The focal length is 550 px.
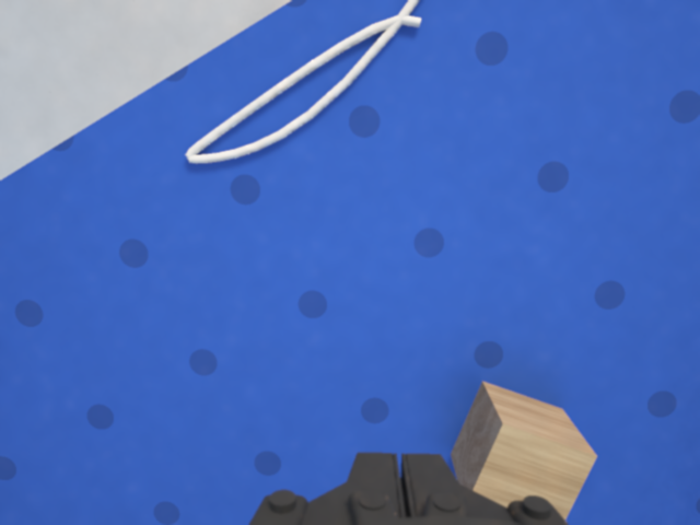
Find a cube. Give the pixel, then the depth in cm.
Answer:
[521, 450], 18.9 cm

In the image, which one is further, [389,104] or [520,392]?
[520,392]

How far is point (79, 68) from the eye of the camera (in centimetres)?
86.9

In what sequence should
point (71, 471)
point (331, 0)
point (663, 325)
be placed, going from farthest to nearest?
point (71, 471), point (663, 325), point (331, 0)

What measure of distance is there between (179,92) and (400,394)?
0.477 ft

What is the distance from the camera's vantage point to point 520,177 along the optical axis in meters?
0.204

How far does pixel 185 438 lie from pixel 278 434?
4.0cm

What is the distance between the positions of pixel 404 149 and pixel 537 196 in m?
0.053

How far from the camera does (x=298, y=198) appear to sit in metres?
0.208

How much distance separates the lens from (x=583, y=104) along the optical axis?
0.648ft

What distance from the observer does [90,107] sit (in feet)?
2.892

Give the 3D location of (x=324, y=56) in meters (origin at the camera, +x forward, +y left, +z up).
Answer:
(0.194, 0.009, 0.074)

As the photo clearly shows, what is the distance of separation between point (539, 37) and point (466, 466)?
0.522 feet

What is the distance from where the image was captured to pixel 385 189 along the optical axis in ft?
0.677

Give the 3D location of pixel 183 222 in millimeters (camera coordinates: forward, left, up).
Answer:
(212, 65, 16)

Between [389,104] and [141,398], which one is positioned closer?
[389,104]

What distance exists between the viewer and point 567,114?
199 millimetres

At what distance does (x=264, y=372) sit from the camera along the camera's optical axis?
0.733ft
